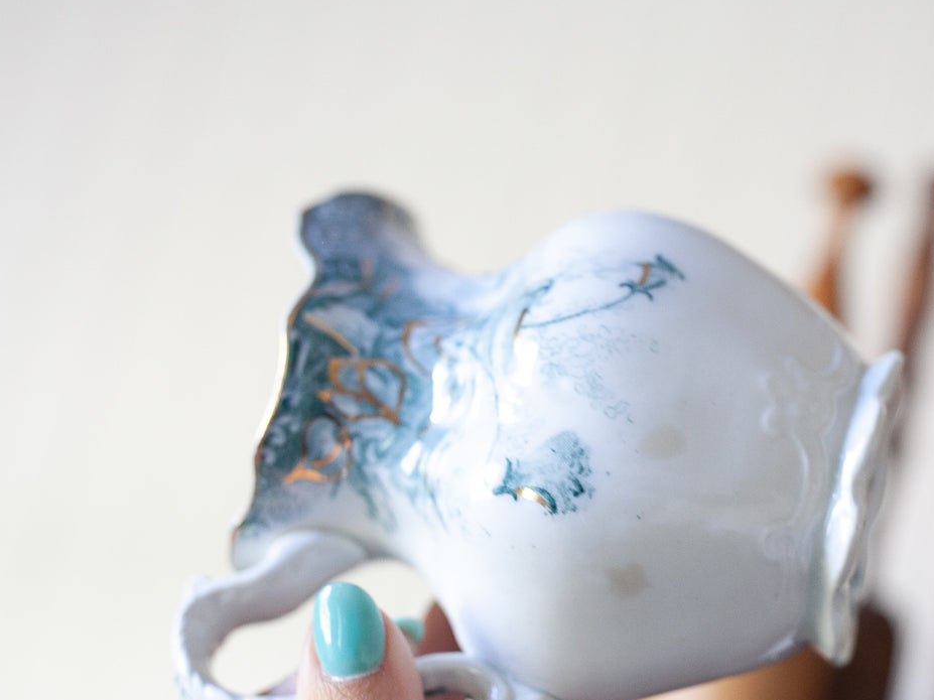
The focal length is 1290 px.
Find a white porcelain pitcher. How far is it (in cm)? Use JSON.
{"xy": [559, 462], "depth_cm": 20.4}
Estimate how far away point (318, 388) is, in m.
0.226
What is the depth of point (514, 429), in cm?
20.9
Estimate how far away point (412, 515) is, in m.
0.226
